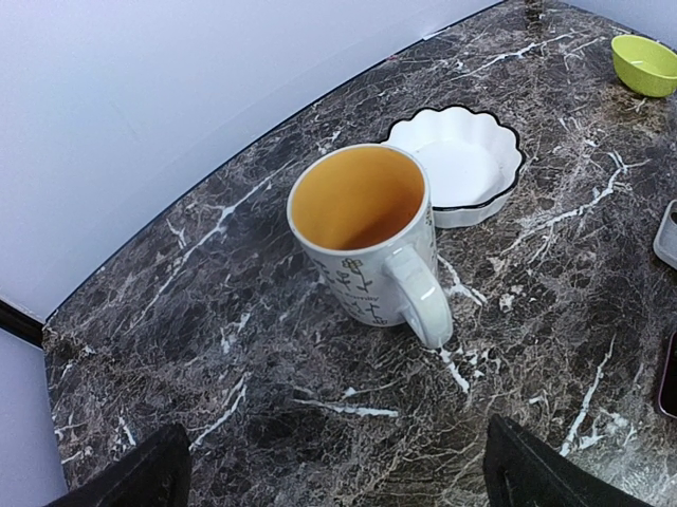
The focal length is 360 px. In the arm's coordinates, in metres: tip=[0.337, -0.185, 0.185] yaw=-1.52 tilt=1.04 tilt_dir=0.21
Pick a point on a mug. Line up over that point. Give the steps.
Mug: at (358, 205)
Going straight down, the gripper lands at: (402, 459)
Offset right in the picture ≈ -0.007 m
Offset up in the picture ≈ 0.172 m
Picture right, in the arm's axes = (cos(yaw), sin(yaw)) = (cos(-1.52), sin(-1.52)) = (0.051, -0.999)
Picture up, in the arm's axes = (-sin(yaw), cos(yaw)) = (0.999, 0.051)
Move = offset right × picture right + offset up × picture up = -0.007 × (0.051, -0.999) + 0.172 × (0.999, 0.051) = (0.171, 0.016) m
New position = tip + move = (0.337, -0.185) + (0.171, 0.016) = (0.508, -0.169) m
Distance to move = √(0.171² + 0.016²) = 0.172 m
Lined up before moving (within 0.02 m)? 0.172 ≥ 0.02, so no
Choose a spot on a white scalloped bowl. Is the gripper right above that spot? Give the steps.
White scalloped bowl: at (471, 157)
Going straight down, the gripper lands at: (402, 459)
Offset right in the picture ≈ 0.103 m
Offset up in the picture ≈ 0.265 m
Picture right, in the arm's axes = (cos(yaw), sin(yaw)) = (cos(-1.52), sin(-1.52)) = (0.051, -0.999)
Picture up, in the arm's axes = (-sin(yaw), cos(yaw)) = (0.999, 0.051)
Move = offset right × picture right + offset up × picture up = 0.103 × (0.051, -0.999) + 0.265 × (0.999, 0.051) = (0.270, -0.089) m
New position = tip + move = (0.337, -0.185) + (0.270, -0.089) = (0.607, -0.274) m
Distance to move = √(0.270² + (-0.089)²) = 0.284 m
Lined up (within 0.02 m)? 0.284 ≥ 0.02, so no
